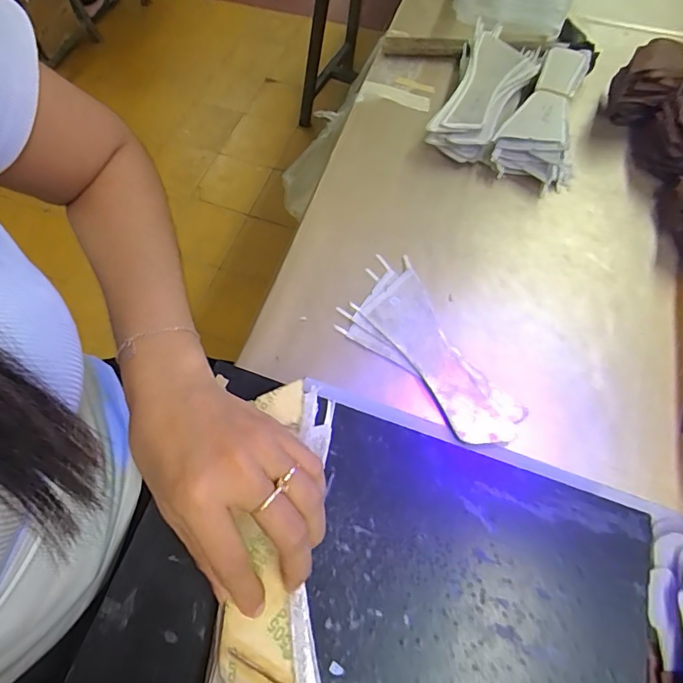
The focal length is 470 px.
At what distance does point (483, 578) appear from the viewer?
12.15 inches

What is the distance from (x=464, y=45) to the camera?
0.556 metres

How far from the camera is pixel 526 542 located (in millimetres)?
319

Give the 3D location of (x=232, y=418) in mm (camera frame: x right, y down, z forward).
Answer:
(-61, 42, 257)

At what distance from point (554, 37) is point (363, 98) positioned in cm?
25.6

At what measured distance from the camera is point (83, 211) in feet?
1.008

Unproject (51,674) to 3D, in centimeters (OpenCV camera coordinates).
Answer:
(-19.2, 21.8, 30.9)

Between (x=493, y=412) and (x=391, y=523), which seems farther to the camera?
(x=493, y=412)

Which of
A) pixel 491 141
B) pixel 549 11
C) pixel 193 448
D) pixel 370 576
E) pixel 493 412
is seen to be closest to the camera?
pixel 193 448

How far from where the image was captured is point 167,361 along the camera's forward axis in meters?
0.269

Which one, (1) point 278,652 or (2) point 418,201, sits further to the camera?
(2) point 418,201

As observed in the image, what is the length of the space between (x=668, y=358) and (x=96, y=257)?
460 millimetres

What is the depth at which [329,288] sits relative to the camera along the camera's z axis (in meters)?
0.435

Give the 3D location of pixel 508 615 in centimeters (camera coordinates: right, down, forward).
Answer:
(9.5, 15.8, 30.2)

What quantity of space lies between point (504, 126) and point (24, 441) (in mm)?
508

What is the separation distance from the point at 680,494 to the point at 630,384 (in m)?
0.084

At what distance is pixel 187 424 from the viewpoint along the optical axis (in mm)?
244

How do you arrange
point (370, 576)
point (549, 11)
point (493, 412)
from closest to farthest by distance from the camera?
point (370, 576) → point (493, 412) → point (549, 11)

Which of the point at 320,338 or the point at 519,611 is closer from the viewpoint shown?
the point at 519,611

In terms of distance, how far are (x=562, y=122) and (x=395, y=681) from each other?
498 mm

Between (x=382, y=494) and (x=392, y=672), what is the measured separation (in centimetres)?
9.3

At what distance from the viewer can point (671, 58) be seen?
0.478 meters

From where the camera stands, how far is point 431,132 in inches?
19.29
